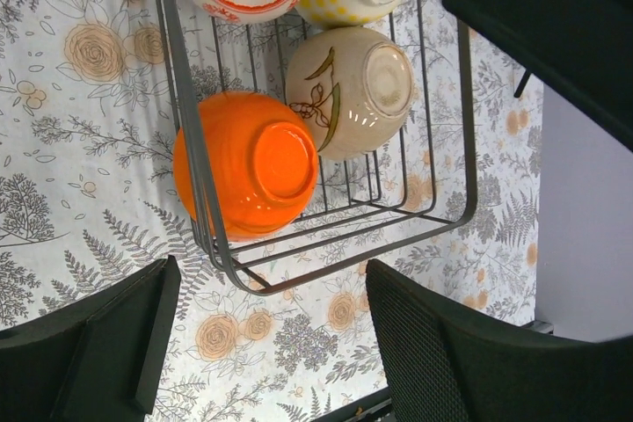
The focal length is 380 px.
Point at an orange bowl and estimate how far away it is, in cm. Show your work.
Location: (256, 134)
Edges: (248, 92), (279, 228)
Span in pixels = sqrt((279 - 248)**2 + (228 - 92)**2) = 139 px
Real span ~ 9.8 cm
Depth = focal length * real span / span in pixels = 380 * 9.8 / 139 = 26.8 cm
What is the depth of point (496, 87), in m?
0.571
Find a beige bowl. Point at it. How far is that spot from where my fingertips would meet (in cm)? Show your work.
Where the fingertips would meet: pixel (269, 262), depth ~ 14.9 cm
Beige bowl: pixel (349, 72), depth ~ 29.0 cm
Forward = object depth - fingertip depth = 29.0 - 14.9 = 14.1 cm
Right of the fingertips ~ 5.9 cm
Down from the fingertips ~ -12.8 cm
Distance = sqrt(forward**2 + right**2 + down**2) = sqrt(14.1**2 + 5.9**2 + (-12.8)**2) = 19.9 cm
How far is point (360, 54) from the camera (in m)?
0.292
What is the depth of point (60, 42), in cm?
24.8
